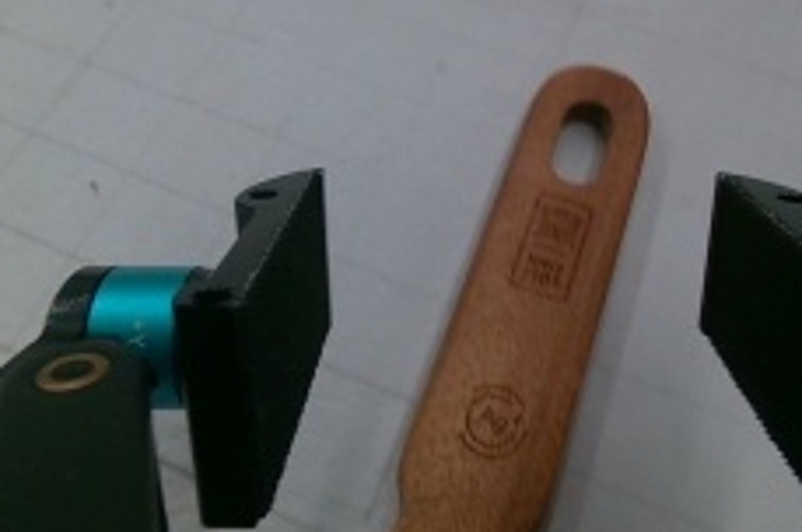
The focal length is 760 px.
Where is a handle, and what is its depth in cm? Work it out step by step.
Pixel: (488, 439)
Edges: (451, 330), (578, 379)
Apparent span = √((578 − 451)² + (379 − 330)²) = 136 px
Actual span ≈ 2.4 cm
Distance = focal length × actual span / apparent span = 760 × 2.4 / 136 = 13.4 cm
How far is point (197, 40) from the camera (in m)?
0.170
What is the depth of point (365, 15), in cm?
17.5
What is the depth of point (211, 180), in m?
0.154
